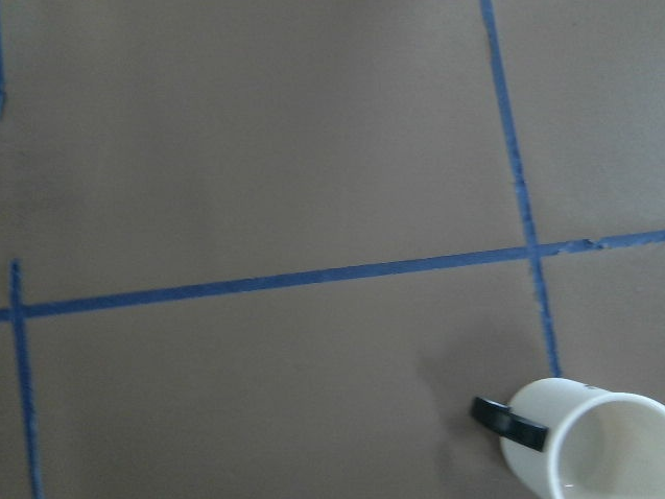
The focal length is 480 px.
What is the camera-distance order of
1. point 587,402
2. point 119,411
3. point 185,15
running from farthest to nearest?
1. point 185,15
2. point 119,411
3. point 587,402

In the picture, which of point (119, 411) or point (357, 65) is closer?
point (119, 411)

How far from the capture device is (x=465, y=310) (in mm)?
381

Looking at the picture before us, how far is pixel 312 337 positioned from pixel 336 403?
0.05 m

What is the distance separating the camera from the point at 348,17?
39.7 cm

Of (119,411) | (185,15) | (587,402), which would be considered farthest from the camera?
(185,15)

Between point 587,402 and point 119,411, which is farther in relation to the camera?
point 119,411

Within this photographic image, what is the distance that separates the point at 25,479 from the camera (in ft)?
1.16

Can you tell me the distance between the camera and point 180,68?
0.39 meters

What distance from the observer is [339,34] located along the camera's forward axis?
39.6 cm

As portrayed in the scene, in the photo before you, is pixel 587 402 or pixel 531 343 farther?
pixel 531 343

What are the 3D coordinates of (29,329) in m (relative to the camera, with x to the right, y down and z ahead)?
(-0.228, 0.060, 0.363)

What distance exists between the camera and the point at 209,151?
382 millimetres

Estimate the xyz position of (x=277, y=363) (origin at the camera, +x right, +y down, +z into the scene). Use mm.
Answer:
(-42, 87, 370)

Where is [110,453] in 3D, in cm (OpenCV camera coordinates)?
(-16.5, 15.2, 35.8)

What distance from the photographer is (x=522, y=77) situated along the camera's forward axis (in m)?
0.40

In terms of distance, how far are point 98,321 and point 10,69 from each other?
0.21 m

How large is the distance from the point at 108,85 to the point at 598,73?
0.40 meters

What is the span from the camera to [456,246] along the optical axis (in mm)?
386

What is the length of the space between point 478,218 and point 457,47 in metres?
0.14

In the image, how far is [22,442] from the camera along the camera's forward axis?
356 millimetres

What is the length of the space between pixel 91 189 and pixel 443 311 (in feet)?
0.95

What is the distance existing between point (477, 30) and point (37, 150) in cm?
36.6
